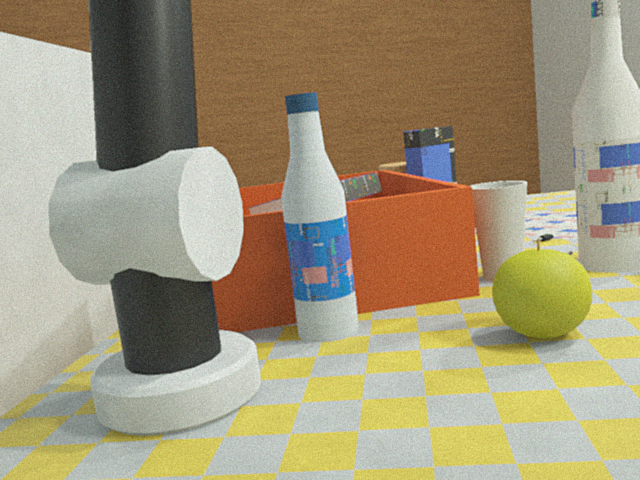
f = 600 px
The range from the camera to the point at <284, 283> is 62.5 cm.
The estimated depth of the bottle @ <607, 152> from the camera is 66.0 cm.
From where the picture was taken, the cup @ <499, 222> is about 67.9 cm away.
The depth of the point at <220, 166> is 45.2 cm.
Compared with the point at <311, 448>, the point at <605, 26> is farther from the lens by 27.8 cm.
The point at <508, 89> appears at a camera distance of 395.6 cm.
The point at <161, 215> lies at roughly 39.6 cm from the camera.
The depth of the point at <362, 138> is 354.3 cm.
